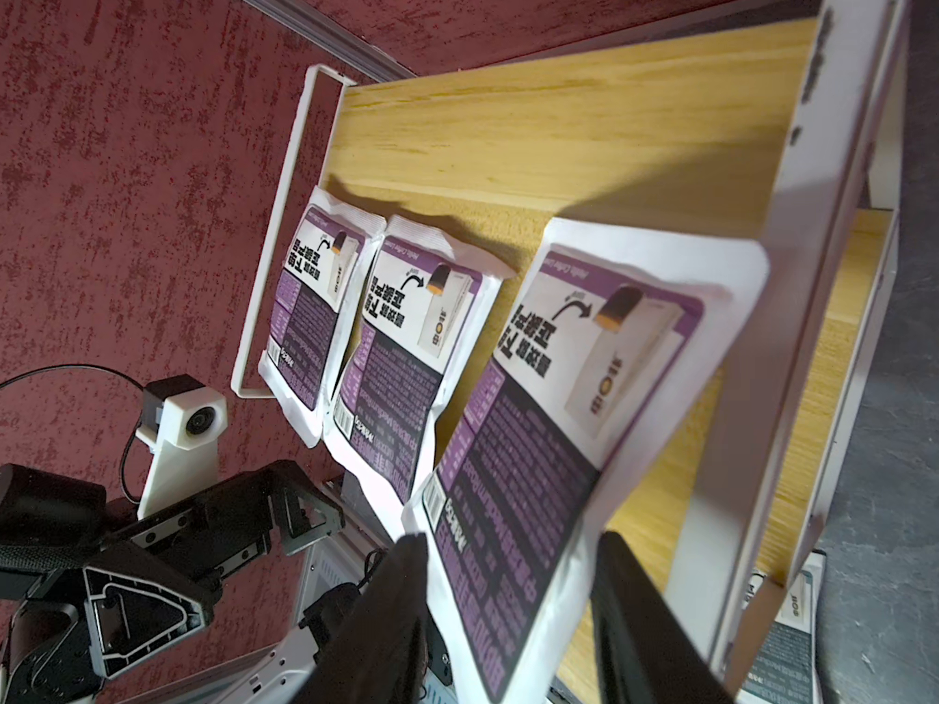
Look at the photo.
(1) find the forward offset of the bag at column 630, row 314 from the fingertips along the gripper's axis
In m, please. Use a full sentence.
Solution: Projected onto the approach axis, the distance from the fingertips to the bag at column 630, row 314 comes to 0.030 meters.
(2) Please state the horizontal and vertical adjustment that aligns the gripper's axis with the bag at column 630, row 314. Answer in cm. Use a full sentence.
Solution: To center the bag at column 630, row 314 on the tool axis, the gripper moves 2.9 centimeters right and 3.8 centimeters up.
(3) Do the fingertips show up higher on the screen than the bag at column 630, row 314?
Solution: No.
